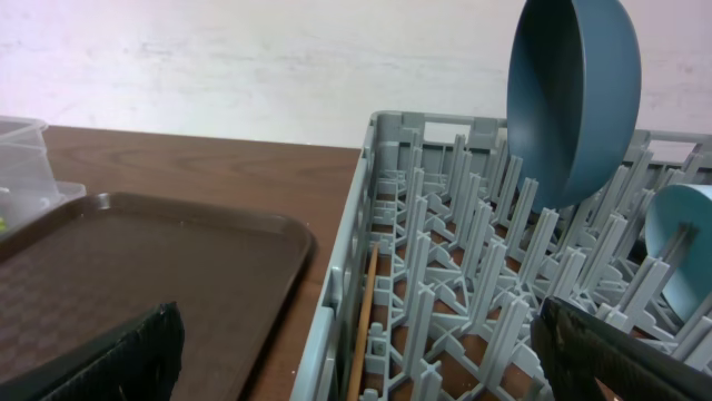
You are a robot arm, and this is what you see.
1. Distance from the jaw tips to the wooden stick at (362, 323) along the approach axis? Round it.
14 cm
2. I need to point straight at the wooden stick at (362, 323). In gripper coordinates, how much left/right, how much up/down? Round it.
right 1 cm, down 13 cm
